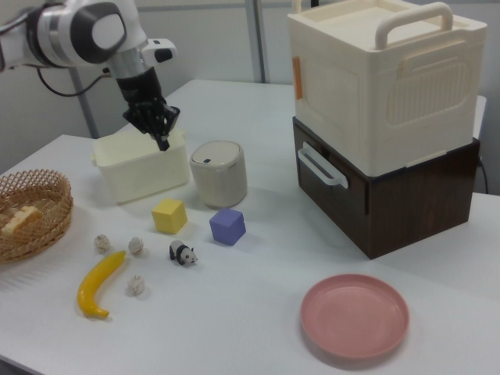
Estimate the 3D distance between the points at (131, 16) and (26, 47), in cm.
17.9
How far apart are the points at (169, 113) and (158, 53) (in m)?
0.115
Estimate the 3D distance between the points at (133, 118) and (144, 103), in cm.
5.8
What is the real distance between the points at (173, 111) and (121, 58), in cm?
13.9
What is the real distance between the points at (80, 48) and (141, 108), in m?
0.214
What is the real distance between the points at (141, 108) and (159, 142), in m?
0.083
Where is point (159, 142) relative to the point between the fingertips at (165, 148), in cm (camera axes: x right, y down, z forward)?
-0.8, -1.0, -2.0
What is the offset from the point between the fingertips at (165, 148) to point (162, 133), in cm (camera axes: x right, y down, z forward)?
0.1, -2.6, -3.5
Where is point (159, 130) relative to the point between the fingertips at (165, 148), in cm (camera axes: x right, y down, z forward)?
-0.3, -3.1, -4.4
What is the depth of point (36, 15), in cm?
77.5
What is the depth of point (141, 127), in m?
0.978
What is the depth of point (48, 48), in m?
0.761
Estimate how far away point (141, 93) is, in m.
0.892
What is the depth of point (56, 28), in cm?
74.1
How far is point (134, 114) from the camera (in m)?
0.971
